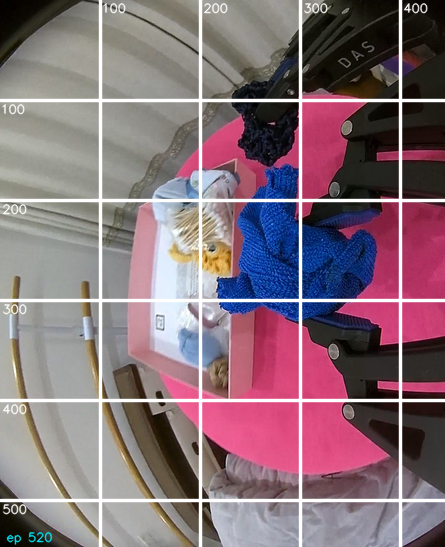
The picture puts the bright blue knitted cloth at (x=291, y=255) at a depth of 9 cm.
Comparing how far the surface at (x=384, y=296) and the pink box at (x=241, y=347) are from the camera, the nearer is the surface at (x=384, y=296).
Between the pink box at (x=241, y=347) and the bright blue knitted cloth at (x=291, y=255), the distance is 22 cm.
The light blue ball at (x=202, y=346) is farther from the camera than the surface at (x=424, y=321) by 13 cm.
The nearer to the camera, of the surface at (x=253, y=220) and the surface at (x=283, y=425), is the surface at (x=253, y=220).
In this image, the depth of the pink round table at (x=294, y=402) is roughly 25 cm.
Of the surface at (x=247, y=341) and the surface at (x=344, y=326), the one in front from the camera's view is the surface at (x=344, y=326).
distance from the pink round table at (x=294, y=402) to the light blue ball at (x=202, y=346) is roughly 16 cm
